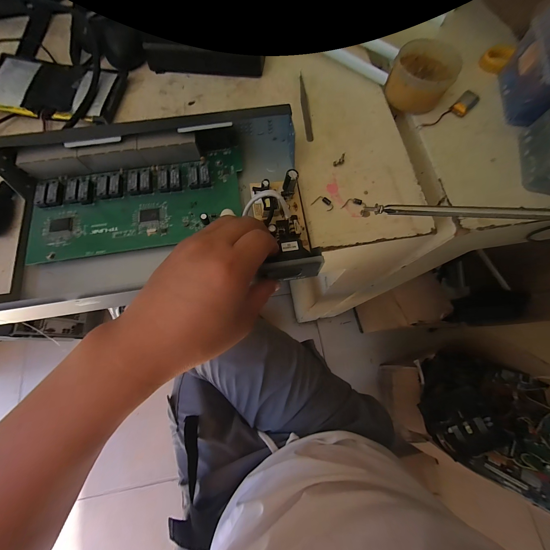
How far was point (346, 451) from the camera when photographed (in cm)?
33.8

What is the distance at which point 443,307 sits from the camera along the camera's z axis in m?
0.47

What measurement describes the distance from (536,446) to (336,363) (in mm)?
559

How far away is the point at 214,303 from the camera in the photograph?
14.2cm

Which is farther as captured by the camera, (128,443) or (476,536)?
(128,443)

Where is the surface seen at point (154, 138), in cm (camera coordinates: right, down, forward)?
(-12.0, -13.7, 24.0)

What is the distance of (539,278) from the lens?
643 millimetres

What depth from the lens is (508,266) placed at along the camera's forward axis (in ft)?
2.25

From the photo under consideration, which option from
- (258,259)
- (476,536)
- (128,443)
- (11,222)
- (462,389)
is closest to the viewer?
(258,259)

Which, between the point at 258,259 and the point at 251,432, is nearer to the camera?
the point at 258,259

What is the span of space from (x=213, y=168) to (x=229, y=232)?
0.14 m

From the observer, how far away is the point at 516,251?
65.0 cm

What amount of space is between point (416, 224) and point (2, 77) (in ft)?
1.64

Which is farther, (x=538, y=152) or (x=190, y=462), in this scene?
(x=190, y=462)

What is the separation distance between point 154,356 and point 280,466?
280mm

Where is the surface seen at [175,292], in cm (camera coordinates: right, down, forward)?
(-6.0, 1.0, 14.5)

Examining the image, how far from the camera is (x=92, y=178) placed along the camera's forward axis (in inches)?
9.97

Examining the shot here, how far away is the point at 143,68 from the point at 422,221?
397mm

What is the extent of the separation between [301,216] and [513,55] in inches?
13.03

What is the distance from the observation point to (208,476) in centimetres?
36.7

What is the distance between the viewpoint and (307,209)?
261mm

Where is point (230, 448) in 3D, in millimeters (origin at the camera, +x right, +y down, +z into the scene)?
(-68, 267, 369)

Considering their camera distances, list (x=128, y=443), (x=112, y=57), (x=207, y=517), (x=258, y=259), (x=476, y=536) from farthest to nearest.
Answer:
(x=128, y=443) > (x=207, y=517) > (x=112, y=57) > (x=476, y=536) > (x=258, y=259)
